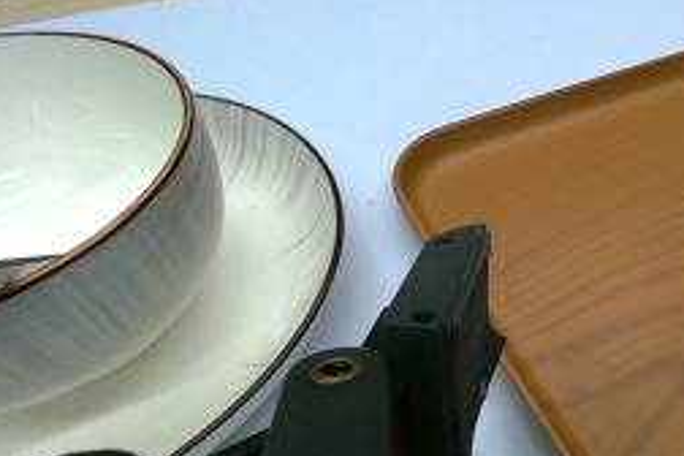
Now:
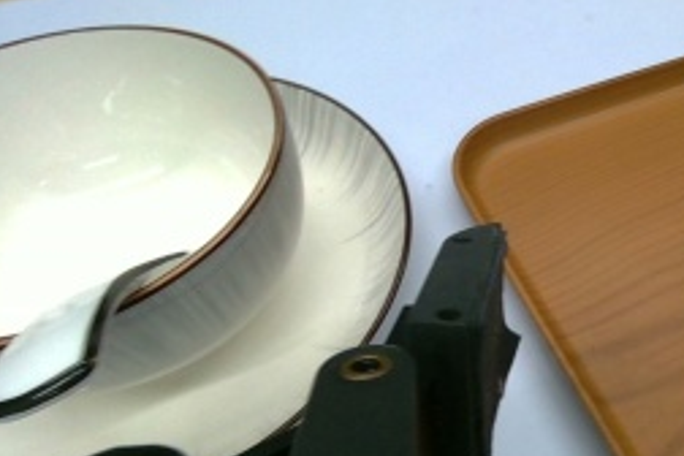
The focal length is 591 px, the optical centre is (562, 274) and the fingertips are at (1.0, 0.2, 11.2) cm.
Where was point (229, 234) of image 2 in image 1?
[121, 226]
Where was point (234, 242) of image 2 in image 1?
[129, 237]
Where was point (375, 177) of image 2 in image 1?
[309, 189]
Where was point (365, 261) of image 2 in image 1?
[295, 276]
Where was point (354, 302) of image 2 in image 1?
[282, 317]
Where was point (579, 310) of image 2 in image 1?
[527, 316]
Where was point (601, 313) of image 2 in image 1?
[550, 318]
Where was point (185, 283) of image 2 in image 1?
[68, 281]
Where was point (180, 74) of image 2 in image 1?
[94, 82]
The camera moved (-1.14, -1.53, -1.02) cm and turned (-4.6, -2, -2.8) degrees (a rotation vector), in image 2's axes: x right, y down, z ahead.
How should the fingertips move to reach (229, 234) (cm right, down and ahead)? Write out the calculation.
Match in image 1: (121, 226)
Lens distortion: small
Without the rotation = (121, 226) rotated by (4.6, 2, 2.8) degrees = (152, 159)
Parallax in x = 152 - 229 = -77 px
Pixels from centre = 152 - 562 = -410 px
Depth = (focal length * move right - pixels from centre * move ahead) / parallax = (591 * (-1.14) - (-410) * (-1.02)) / (-77) = (-673.74 - 418.2) / (-77) = -1091.94 / (-77) = 14.2 cm
Right of the camera = (x - centre x) * depth / focal length = (229 - 562) * 14.2 / 591 = -8.0 cm
Down from the camera = (y - centre y) * depth / focal length = (234 - 274) * 14.2 / 591 = -1.0 cm
From the fingertips = (right, down, depth) - fingertips = (-8.0, -1.0, 14.2) - (1.0, 0.2, 11.2) = (-9.0, -1.2, 3.0) cm
Between the fingers? no
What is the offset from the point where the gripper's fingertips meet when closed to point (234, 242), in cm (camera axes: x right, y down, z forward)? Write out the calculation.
Match in image 1: (129, 237)
Lens distortion: small
Without the rotation = (129, 237) rotated by (4.6, 2, 2.8) degrees = (159, 170)
Parallax in x = 159 - 234 = -75 px
Pixels from centre = 159 - 562 = -403 px
Depth = (focal length * move right - pixels from centre * move ahead) / parallax = (591 * (-1.14) - (-403) * (-1.02)) / (-75) = (-673.74 - 411.06) / (-75) = -1084.8 / (-75) = 14.5 cm
Right of the camera = (x - centre x) * depth / focal length = (234 - 562) * 14.5 / 591 = -8.0 cm
Down from the camera = (y - centre y) * depth / focal length = (242 - 274) * 14.5 / 591 = -0.8 cm
From the fingertips = (right, down, depth) - fingertips = (-8.0, -0.8, 14.5) - (1.0, 0.2, 11.2) = (-9.0, -1.0, 3.3) cm
Between the fingers? no
